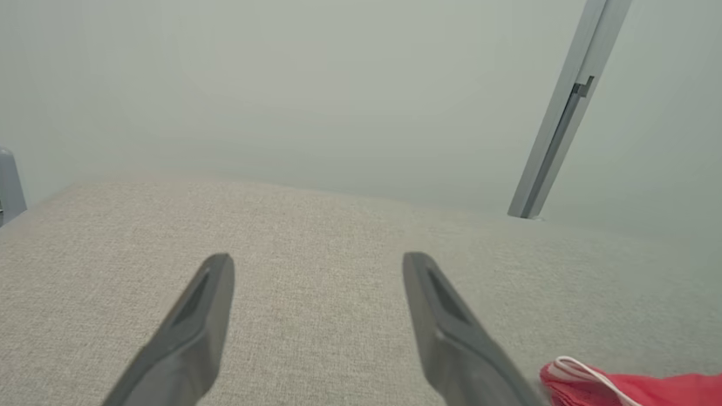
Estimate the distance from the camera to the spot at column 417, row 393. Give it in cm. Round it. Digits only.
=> 25
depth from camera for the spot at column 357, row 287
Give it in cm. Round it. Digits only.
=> 33
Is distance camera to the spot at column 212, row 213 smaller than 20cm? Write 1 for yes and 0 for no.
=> 0
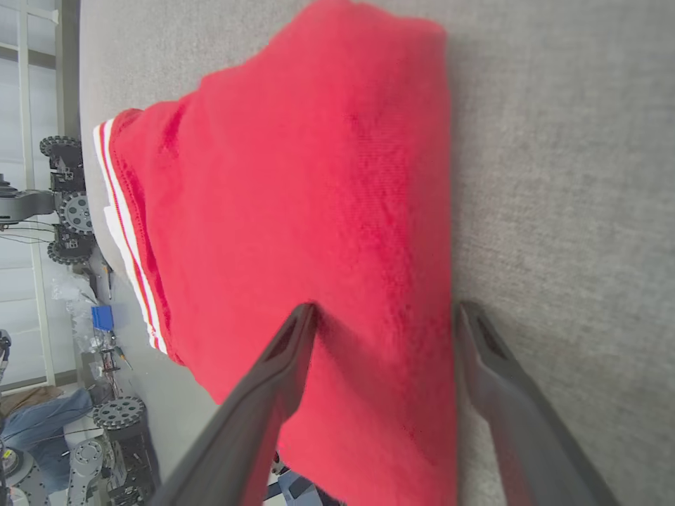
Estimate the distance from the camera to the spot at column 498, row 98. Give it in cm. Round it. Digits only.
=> 8
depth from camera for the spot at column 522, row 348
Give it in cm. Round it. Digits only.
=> 9
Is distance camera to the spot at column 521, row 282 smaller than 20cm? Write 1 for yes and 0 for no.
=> 1
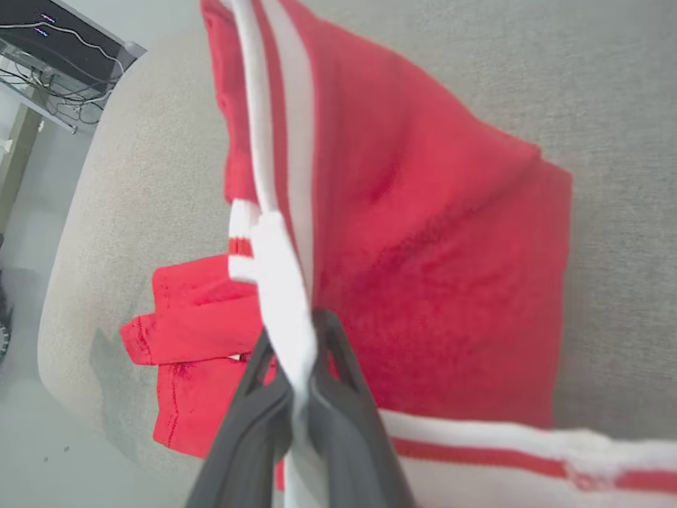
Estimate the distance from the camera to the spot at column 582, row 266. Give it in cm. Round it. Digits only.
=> 19
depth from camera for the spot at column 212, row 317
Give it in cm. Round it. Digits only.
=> 28
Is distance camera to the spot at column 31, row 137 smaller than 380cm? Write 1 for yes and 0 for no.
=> 1
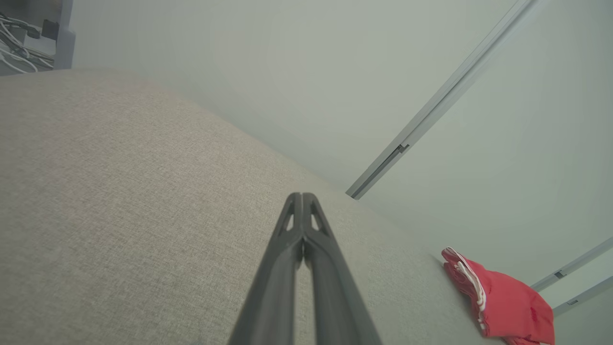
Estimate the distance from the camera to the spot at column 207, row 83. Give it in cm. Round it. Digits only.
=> 70
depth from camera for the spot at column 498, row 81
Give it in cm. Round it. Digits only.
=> 64
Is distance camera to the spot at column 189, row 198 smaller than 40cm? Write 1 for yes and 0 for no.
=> 1
